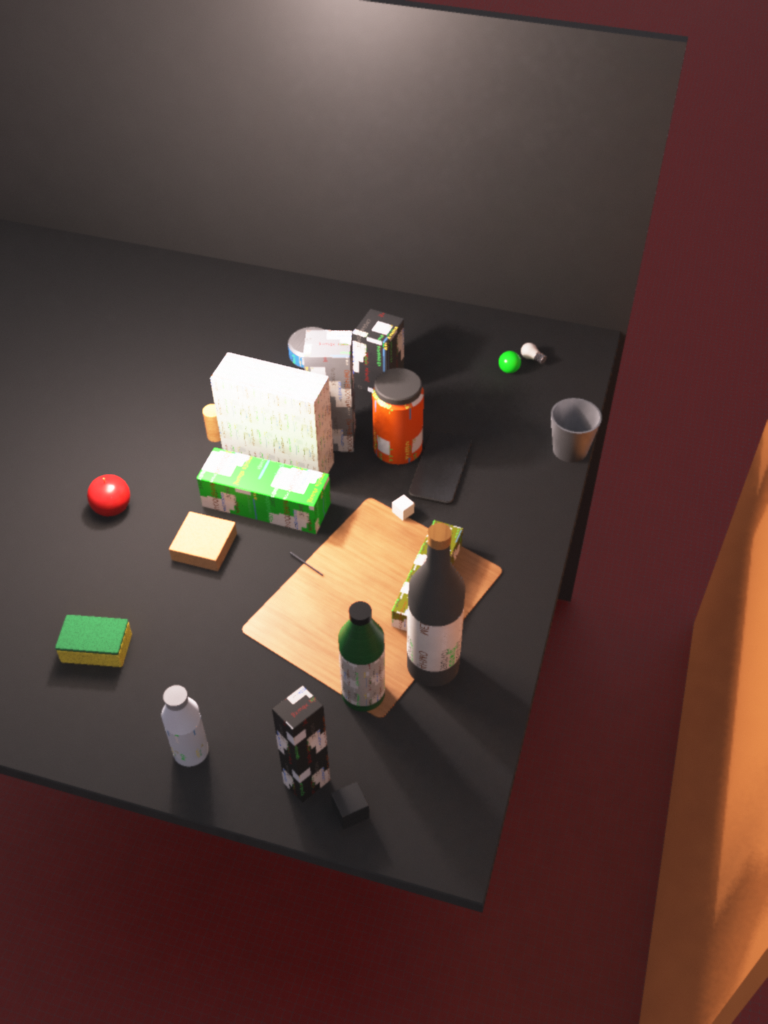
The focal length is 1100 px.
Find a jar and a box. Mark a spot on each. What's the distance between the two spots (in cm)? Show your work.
Jar: pixel (398, 416), depth ≈ 176.7 cm
Box: pixel (264, 490), depth ≈ 173.0 cm
Gap across the image ≈ 24.4 cm
Depth gap = 176.7 − 173.0 = 3.7 cm
Total distance = √(gap across the image² + depth gap²) = √(24.4² + 3.7²) = 24.7 cm
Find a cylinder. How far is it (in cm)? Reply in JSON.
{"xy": [211, 423], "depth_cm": 186.4}
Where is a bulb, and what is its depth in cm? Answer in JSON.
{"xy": [532, 353], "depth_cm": 201.1}
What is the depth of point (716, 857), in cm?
164.6
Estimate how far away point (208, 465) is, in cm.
176.6
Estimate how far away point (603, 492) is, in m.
2.976
